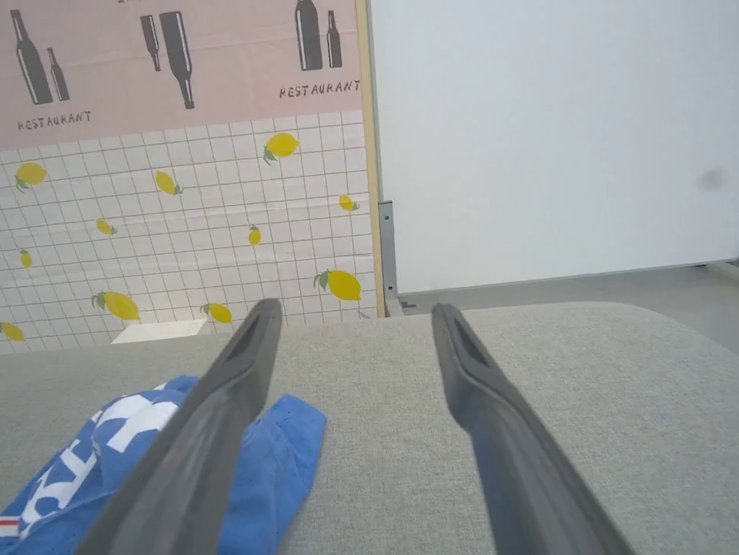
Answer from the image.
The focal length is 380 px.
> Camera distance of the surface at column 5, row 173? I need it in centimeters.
72.6 cm
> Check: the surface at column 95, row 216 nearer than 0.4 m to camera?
no
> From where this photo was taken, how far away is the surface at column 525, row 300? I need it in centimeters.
109.5 cm
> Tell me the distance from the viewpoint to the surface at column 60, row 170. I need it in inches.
28.9 in
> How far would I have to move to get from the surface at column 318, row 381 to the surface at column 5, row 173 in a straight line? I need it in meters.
0.886 m
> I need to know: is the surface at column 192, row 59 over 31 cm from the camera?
yes
